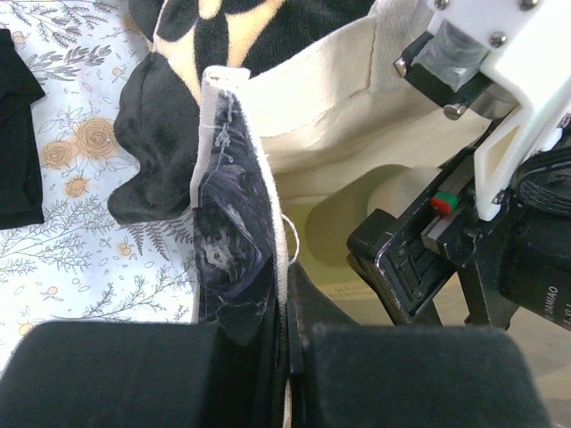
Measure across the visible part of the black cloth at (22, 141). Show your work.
Physical size ~ 16.3 cm
Opposite edges: (22, 61), (22, 226)
Apparent size = 226 - 61 = 165 px
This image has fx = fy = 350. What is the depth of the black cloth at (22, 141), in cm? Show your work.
Depth = focal length * physical size / apparent size = 350 * 16.3 / 165 = 34.6 cm
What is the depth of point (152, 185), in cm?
28.4
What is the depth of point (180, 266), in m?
0.372
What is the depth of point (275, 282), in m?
0.109
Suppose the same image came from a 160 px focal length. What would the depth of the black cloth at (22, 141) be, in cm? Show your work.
Depth = focal length * physical size / apparent size = 160 * 16.3 / 165 = 15.8 cm
